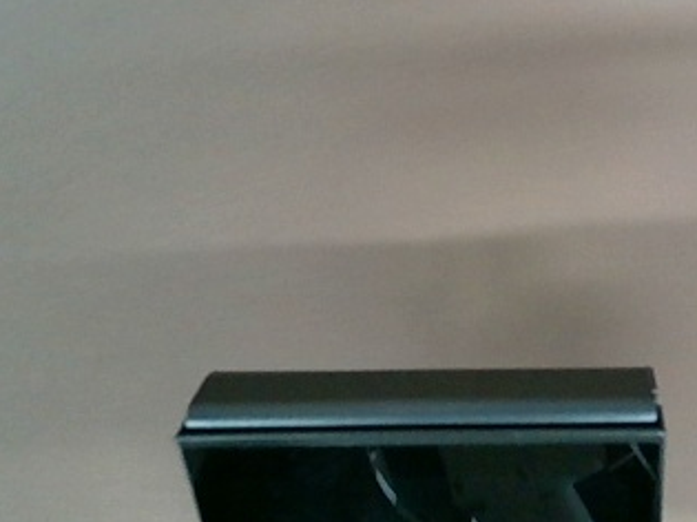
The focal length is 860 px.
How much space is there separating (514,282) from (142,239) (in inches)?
3.36

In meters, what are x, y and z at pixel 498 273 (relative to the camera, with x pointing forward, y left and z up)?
(0.192, -0.034, -0.003)

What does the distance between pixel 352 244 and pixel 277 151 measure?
27 mm

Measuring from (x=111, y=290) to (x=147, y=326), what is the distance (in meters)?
0.012

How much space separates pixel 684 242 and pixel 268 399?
10.0 centimetres

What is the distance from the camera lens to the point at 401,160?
0.184 meters

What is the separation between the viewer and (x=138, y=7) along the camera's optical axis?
0.588ft

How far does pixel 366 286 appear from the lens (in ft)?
0.659

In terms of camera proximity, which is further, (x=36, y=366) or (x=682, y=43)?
(x=36, y=366)

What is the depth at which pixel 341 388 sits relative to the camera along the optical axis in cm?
13.3

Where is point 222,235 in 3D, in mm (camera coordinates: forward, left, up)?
(202, 28, 6)

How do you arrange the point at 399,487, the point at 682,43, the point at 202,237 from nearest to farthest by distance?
the point at 399,487 → the point at 682,43 → the point at 202,237

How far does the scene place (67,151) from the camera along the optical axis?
19.9cm

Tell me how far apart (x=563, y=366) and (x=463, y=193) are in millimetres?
50

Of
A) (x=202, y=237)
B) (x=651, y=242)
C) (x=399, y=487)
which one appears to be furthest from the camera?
(x=202, y=237)

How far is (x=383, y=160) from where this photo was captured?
0.184 metres

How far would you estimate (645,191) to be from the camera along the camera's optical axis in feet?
0.576

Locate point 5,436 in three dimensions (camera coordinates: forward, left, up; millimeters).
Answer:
(246, 89, -46)

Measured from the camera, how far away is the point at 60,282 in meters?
0.217

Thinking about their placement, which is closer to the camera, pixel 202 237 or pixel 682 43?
pixel 682 43

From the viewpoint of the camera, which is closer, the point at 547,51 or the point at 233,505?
the point at 233,505

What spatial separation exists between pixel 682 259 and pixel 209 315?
0.112 m

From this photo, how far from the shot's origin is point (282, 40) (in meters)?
0.176
